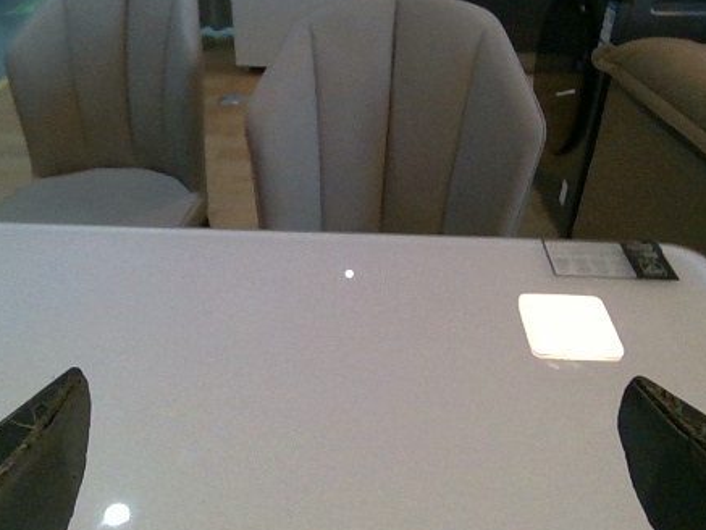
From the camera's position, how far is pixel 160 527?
0.469 m

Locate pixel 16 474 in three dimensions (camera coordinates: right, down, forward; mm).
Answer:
(-41, 25, 75)

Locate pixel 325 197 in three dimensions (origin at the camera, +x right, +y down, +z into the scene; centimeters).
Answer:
(-4.7, -11.0, 105.9)

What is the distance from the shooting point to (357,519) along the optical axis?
1.597 feet

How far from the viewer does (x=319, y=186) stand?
1049 mm

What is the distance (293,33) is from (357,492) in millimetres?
725

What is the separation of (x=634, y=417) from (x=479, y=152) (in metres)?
0.943

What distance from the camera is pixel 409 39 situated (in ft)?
3.305

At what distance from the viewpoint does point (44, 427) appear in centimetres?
8.2

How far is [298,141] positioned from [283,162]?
41mm

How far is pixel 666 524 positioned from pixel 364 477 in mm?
451

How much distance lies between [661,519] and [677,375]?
610 mm

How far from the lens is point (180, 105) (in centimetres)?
125.6

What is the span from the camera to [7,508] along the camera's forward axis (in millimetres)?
73

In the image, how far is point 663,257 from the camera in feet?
2.735

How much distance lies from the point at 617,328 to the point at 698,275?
0.576 ft

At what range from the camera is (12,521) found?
0.075 meters

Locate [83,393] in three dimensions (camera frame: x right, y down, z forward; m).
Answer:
(-0.041, 0.019, 0.095)
